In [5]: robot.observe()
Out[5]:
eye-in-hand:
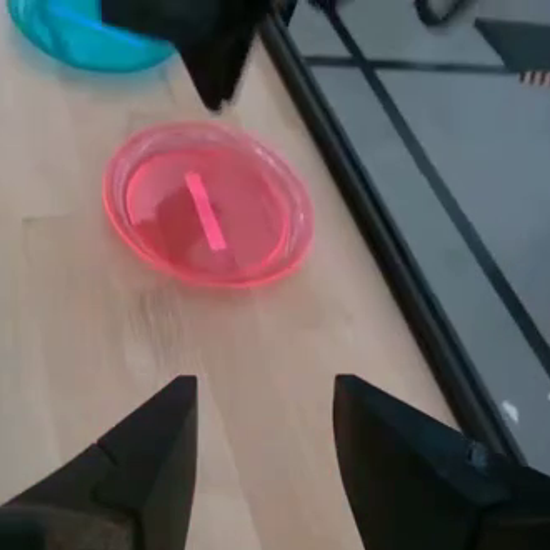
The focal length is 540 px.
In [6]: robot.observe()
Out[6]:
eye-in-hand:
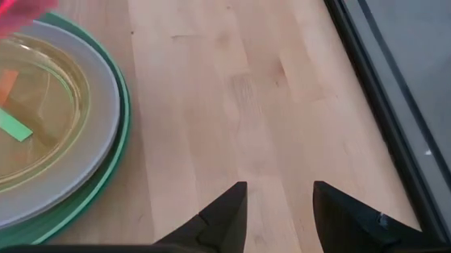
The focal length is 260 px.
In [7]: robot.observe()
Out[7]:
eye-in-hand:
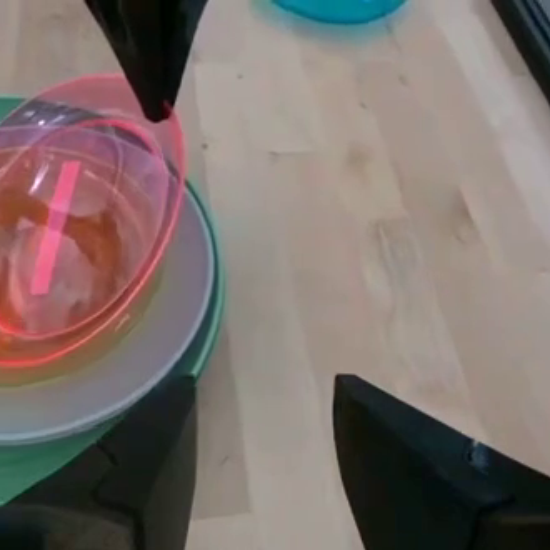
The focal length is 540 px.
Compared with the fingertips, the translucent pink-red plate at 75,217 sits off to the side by 8.9 cm to the left.
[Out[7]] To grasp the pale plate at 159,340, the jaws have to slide left.
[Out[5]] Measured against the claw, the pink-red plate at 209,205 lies left.
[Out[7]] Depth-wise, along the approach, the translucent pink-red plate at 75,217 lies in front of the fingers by 21.4 cm.
